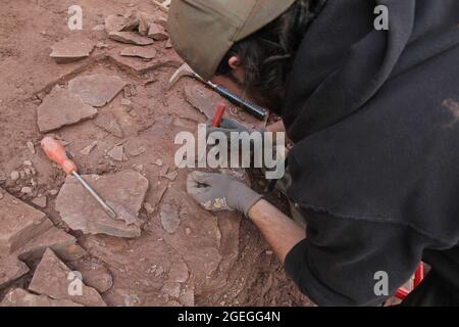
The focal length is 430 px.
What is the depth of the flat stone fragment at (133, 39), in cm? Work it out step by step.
Edge pixels: (108, 34), (153, 41)
Real span ≈ 29.6 cm
Apparent span = √((153 − 108)² + (41 − 34)²) = 46 px
Distance from the camera = focal length × real span / apparent span = 430 × 29.6 / 46 = 276.7 cm
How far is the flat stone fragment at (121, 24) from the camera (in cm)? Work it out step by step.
Edge pixels: (104, 24), (137, 21)
Real span ≈ 21.9 cm
Apparent span = √((137 − 104)² + (24 − 21)²) = 33 px
Distance from the camera = focal length × real span / apparent span = 430 × 21.9 / 33 = 285.4 cm
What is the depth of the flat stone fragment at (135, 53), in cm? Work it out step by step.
Edge pixels: (120, 50), (156, 55)
Real span ≈ 22.4 cm
Apparent span = √((156 − 120)² + (55 − 50)²) = 36 px
Distance from the camera = focal length × real span / apparent span = 430 × 22.4 / 36 = 267.6 cm
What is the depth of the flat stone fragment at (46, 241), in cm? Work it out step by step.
Edge pixels: (16, 252), (85, 251)
Real span ≈ 29.2 cm
Apparent span = √((85 − 16)² + (252 − 251)²) = 69 px
Distance from the camera = focal length × real span / apparent span = 430 × 29.2 / 69 = 182.0 cm
